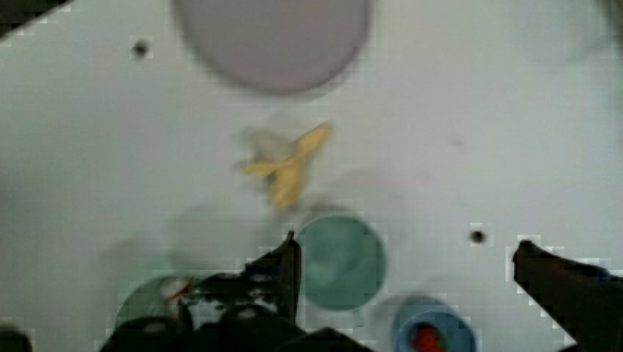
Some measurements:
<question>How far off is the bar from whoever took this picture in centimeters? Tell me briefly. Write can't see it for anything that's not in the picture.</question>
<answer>can't see it</answer>
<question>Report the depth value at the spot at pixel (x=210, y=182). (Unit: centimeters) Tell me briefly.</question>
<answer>The spot at pixel (x=210, y=182) sits about 56.9 cm away.</answer>
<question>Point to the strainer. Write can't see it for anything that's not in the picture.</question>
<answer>can't see it</answer>
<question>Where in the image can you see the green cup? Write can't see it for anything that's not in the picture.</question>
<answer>(x=341, y=260)</answer>
